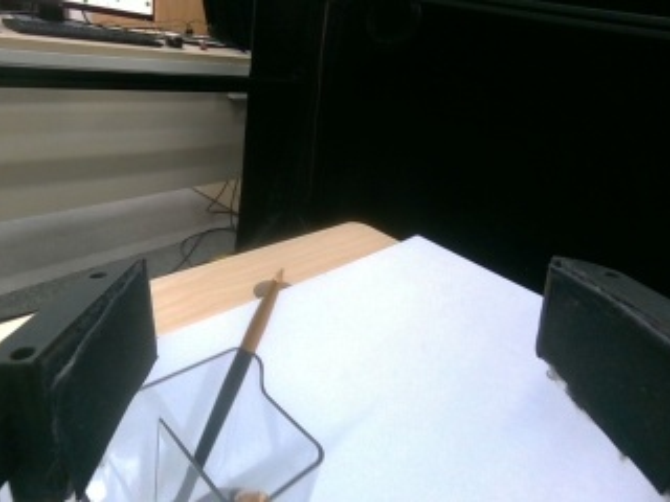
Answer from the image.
What distance is the pencil at column 248, row 350 from the camera at?
[A] 40.7 cm
[B] 169.3 cm
[C] 83.0 cm
[D] 20.0 cm
[D] 20.0 cm
For this image, is the camera closer to the point at column 51, row 44 or not, when compared with the point at column 101, row 247?
[A] No
[B] Yes
[B] Yes
Straight-line distance, the point at column 591, row 371 to the pencil at column 248, row 350?
[A] 7.9 cm
[B] 48.7 cm
[C] 14.4 cm
[D] 26.5 cm
[C] 14.4 cm
How far back from the lens is the point at column 455, row 157?
[A] 63.3 cm
[B] 129.7 cm
[C] 265.9 cm
[B] 129.7 cm
Order the point at column 635, row 245 and the point at column 591, row 371 by distance to the camera: which is closest?
[A] the point at column 635, row 245
[B] the point at column 591, row 371
[B] the point at column 591, row 371
What distance is the point at column 321, row 210 from the camera at?
[A] 92.6 cm
[B] 29.7 cm
[C] 163.7 cm
[D] 52.4 cm
[C] 163.7 cm
the camera and the point at column 202, row 329 less than 49 cm apart?
[A] Yes
[B] No
[A] Yes
Taking depth into account, what's the distance between the point at column 202, row 329 and the point at column 321, row 210?
[A] 66.1 cm
[B] 129.0 cm
[B] 129.0 cm
